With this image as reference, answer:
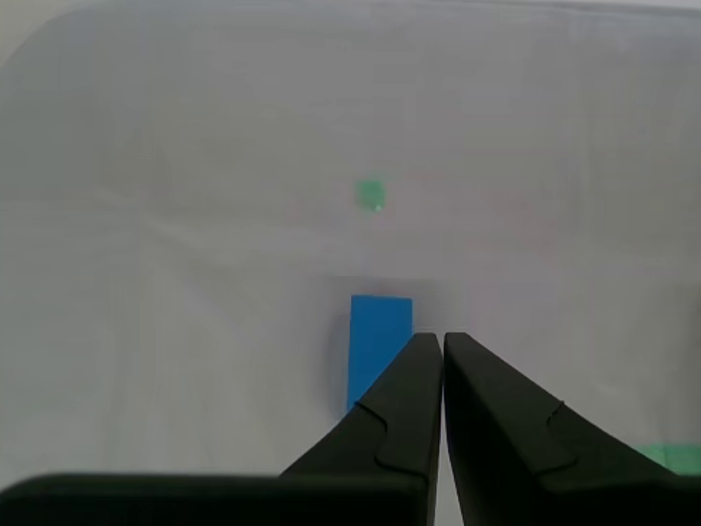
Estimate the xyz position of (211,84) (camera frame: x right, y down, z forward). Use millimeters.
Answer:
(-112, -145, 467)

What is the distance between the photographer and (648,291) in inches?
15.61

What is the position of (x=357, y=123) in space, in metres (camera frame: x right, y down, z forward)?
(0.006, -0.110, 0.450)

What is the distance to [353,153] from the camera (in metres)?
0.441

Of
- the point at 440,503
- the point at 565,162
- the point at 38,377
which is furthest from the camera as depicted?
the point at 565,162

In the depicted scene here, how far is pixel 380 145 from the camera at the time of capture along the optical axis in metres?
0.444

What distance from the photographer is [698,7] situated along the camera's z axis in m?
0.481

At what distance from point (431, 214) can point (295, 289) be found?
11.4cm

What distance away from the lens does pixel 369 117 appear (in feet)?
1.484

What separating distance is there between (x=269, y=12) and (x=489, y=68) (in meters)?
0.194

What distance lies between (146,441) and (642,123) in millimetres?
438

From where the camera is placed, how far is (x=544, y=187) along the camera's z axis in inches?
16.82

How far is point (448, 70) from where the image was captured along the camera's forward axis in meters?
0.467

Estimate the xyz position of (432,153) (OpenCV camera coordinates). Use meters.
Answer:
(0.064, -0.085, 0.439)

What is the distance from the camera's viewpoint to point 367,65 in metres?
0.470

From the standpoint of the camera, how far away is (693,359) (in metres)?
0.378

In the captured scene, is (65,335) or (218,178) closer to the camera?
(65,335)

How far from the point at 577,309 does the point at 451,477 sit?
0.146m

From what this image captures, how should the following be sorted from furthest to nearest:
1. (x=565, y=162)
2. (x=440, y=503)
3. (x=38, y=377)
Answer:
(x=565, y=162) > (x=38, y=377) > (x=440, y=503)

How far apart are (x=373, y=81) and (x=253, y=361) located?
0.799ft

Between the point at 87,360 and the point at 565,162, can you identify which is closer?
the point at 87,360

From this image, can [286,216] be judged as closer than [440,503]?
No

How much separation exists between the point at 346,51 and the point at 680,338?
13.44 inches
